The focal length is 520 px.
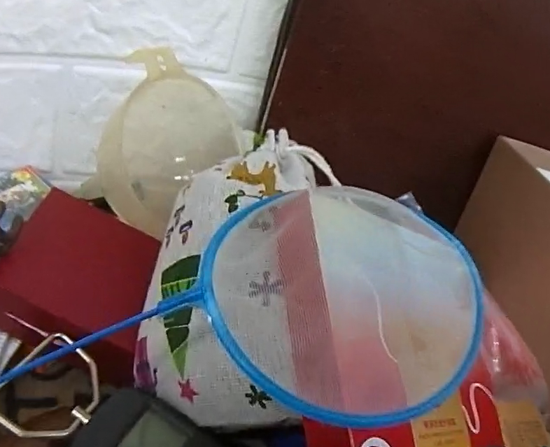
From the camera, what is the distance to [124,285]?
0.235 meters

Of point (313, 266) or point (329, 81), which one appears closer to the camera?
point (313, 266)

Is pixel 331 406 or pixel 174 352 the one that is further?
pixel 174 352

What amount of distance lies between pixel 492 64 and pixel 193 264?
0.245 metres

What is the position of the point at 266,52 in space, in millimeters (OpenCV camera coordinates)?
(-8, -105, 311)

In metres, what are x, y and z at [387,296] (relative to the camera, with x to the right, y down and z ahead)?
(0.037, 0.024, 0.170)

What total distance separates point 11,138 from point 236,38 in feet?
0.495

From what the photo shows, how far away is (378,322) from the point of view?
0.541 feet

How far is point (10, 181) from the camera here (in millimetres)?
292

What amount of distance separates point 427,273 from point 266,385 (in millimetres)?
74

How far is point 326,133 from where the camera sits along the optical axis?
32.9 cm

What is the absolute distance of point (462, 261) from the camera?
185 millimetres

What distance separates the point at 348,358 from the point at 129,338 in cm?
10.6

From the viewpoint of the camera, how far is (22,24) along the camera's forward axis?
0.269 metres

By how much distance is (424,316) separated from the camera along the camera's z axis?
0.171 metres

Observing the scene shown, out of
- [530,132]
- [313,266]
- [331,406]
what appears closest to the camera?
[331,406]

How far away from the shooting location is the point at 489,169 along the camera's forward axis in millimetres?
349
